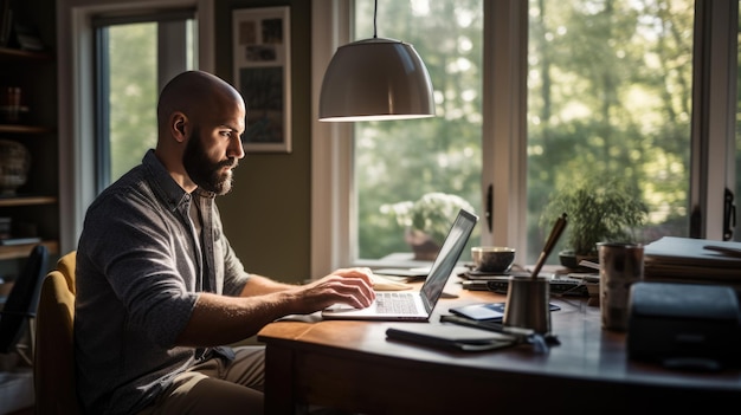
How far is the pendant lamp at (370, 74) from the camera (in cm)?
206.6
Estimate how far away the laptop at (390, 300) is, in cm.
190.5
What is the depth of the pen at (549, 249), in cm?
147.5
